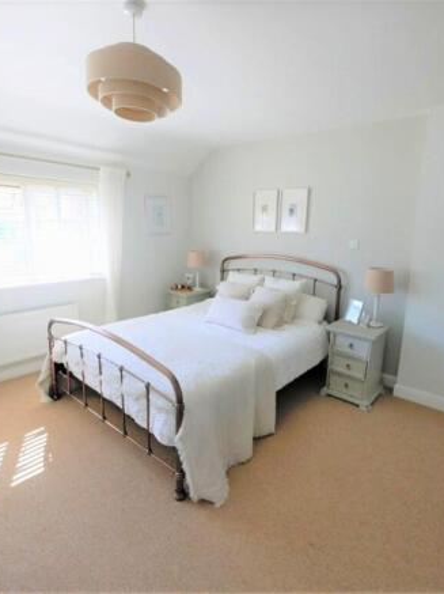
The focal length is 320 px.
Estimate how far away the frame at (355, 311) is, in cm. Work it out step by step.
Edge pixels: (359, 299), (352, 323)
Physical size ≈ 22.3 cm
Size in the image = sqrt((359 - 352)^2 + (323 - 299)^2) = 25 px
Depth = focal length * physical size / size in the image = 320 * 22.3 / 25 = 285.4 cm
